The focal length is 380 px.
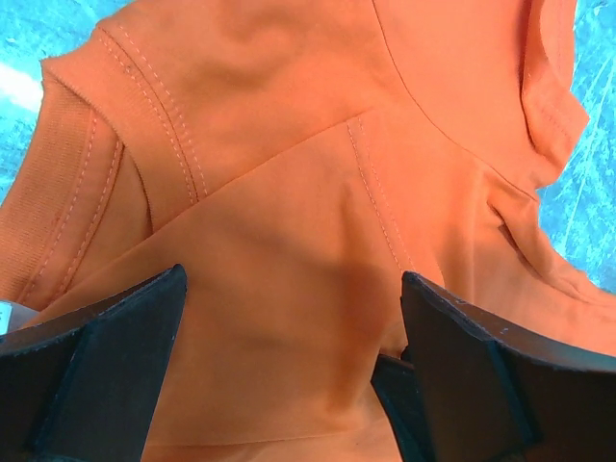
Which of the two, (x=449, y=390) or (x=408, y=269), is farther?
(x=408, y=269)

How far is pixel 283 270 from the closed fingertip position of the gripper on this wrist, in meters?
0.03

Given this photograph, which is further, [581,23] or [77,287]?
[581,23]

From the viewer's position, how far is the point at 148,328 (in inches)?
4.55

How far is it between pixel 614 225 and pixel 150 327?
1.299 feet

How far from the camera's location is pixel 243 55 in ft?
0.50

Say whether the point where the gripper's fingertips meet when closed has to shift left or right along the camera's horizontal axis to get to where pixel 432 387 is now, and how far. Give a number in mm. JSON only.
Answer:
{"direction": "right", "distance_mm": 43}

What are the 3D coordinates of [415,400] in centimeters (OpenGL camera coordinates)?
(5.1, -7.8, -17.4)

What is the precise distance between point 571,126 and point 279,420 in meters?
0.28

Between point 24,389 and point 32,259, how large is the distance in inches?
3.20

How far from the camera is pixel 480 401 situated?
80mm

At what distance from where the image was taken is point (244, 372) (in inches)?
7.01

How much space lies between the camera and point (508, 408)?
0.225ft

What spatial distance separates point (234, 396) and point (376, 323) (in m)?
0.08

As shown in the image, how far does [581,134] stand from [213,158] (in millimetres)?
286

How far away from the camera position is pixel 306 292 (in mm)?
188

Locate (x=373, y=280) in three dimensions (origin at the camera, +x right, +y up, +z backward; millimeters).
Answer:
(36, -25, -200)

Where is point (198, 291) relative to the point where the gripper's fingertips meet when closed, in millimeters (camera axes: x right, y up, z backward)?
(-39, -7, -9)

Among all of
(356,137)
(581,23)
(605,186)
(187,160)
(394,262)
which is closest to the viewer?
(187,160)

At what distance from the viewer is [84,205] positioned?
13.5 cm

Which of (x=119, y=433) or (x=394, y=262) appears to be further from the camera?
(x=394, y=262)

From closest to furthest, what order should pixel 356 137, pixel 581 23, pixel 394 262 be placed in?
pixel 356 137, pixel 394 262, pixel 581 23

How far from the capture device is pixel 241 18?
150 mm

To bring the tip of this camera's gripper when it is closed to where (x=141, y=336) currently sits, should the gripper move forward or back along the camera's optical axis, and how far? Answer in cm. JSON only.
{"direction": "back", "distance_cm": 3.9}

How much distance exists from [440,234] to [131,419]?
7.33 inches

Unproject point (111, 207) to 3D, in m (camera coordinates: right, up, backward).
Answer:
(-0.073, 0.010, -0.139)

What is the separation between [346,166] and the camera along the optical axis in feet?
0.61
